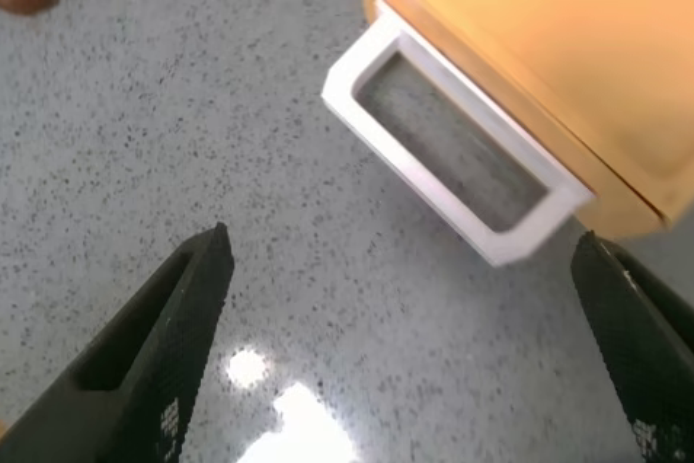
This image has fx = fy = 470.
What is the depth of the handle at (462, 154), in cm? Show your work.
True size ~ 14.5 cm
Endpoints: (348, 49), (549, 235)
Apparent size = sqrt((549 - 348)**2 + (235 - 49)**2) = 274 px
Distance = focal length * true size / apparent size = 470 * 14.5 / 274 = 24.9 cm
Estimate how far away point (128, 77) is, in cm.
31.2
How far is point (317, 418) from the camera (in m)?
0.289
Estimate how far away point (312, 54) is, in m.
0.302
